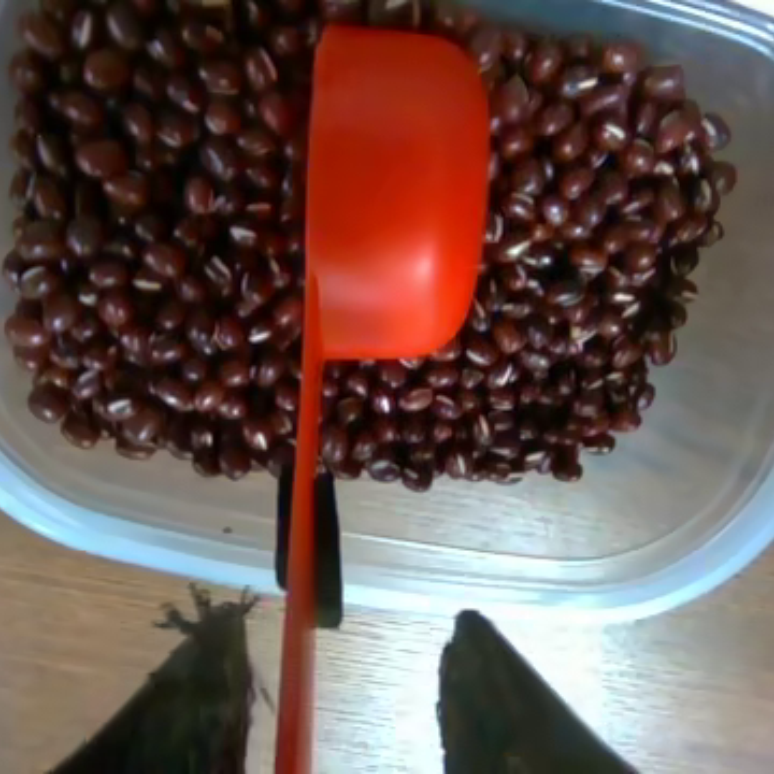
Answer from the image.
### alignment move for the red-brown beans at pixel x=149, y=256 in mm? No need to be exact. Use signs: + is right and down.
-37, -40

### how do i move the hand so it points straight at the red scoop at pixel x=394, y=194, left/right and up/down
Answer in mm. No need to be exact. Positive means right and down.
+6, -54

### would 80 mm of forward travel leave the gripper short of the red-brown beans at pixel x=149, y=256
No

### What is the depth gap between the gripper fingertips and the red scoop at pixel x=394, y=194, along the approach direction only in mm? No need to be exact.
36

